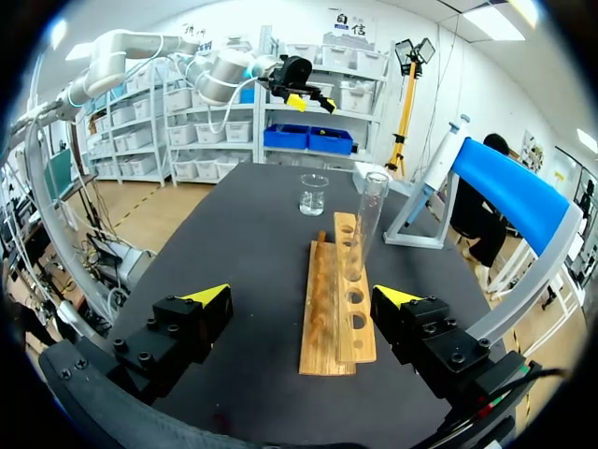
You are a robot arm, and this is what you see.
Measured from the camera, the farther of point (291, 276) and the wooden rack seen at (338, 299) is point (291, 276).
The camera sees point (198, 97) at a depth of 157.0 cm.
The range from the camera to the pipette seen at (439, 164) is 25.6 cm.
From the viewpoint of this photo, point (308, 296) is 27.5 cm away.
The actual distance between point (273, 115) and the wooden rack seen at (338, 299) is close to 234.9 cm.
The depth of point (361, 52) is 125.3 cm.
